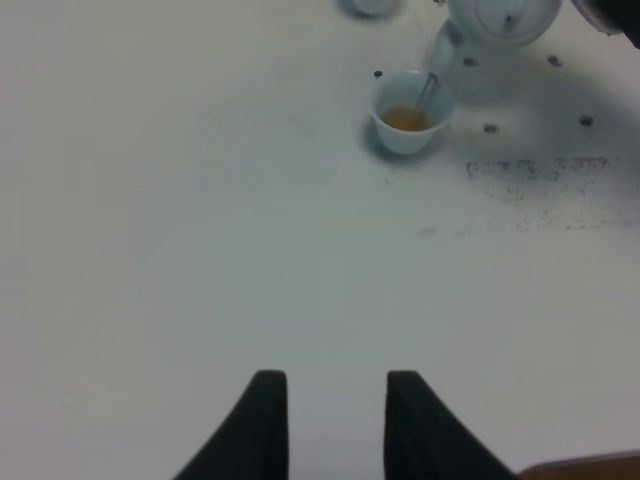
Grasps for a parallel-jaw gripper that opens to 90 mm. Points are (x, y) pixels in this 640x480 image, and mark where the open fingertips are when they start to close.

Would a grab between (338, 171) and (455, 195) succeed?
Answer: No

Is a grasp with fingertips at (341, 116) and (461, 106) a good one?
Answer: Yes

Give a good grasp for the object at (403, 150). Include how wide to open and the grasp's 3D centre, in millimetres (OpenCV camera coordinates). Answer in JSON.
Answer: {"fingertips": [[351, 121], [463, 140]], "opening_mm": 79, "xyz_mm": [57, -80, 428]}

